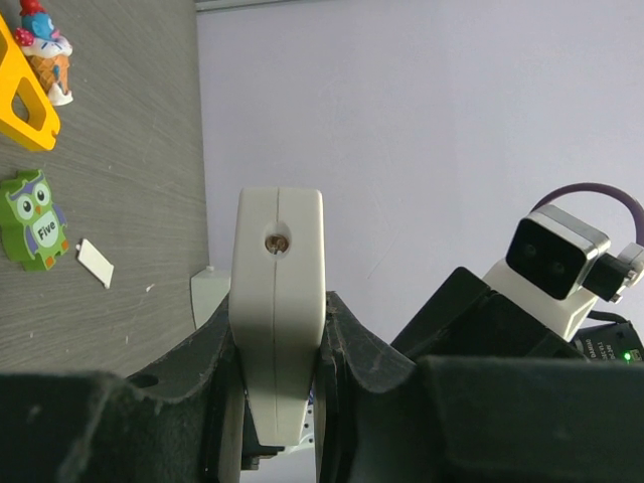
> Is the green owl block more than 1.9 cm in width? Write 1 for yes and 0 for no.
1
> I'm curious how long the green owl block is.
7.1 cm.
